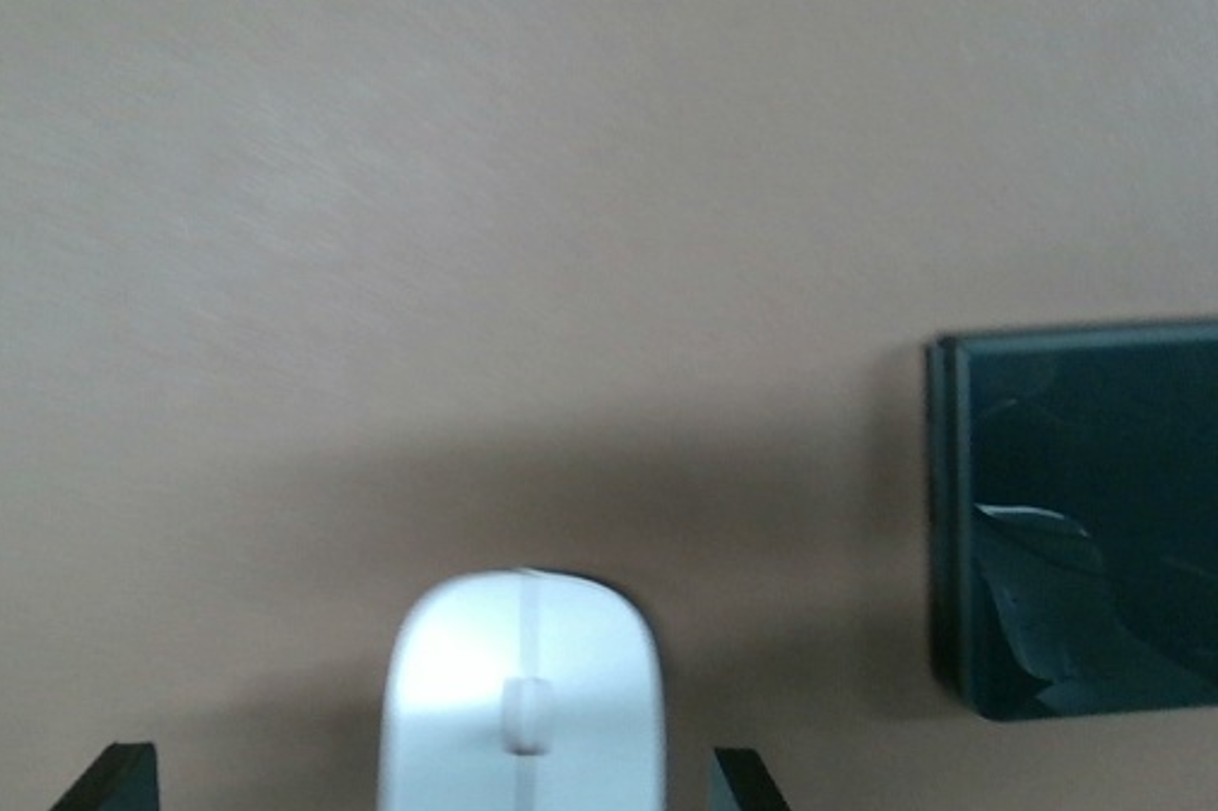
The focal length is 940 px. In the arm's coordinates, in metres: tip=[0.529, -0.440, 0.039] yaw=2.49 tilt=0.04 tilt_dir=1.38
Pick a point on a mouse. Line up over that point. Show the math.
Mouse: at (521, 732)
Going straight down, the gripper lands at: (442, 689)
Gap right in the image ≈ 0.017 m
Gap up in the image ≈ -0.009 m
Image right, in the arm's axes = (cos(yaw), sin(yaw)) = (cos(2.49), sin(2.49)) = (-0.795, 0.606)
Image up, in the arm's axes = (-sin(yaw), cos(yaw)) = (-0.606, -0.795)
Move = gap right × image right + gap up × image up = 0.017 × (-0.795, 0.606) + (-0.009) × (-0.606, -0.795) = (-0.008, 0.017) m
New position = tip + move = (0.529, -0.440) + (-0.008, 0.017) = (0.521, -0.423) m
Length of the move = √((-0.008)² + 0.017²) = 0.019 m
Lined up already (within 0.02 m)? 0.019 < 0.02, so yes
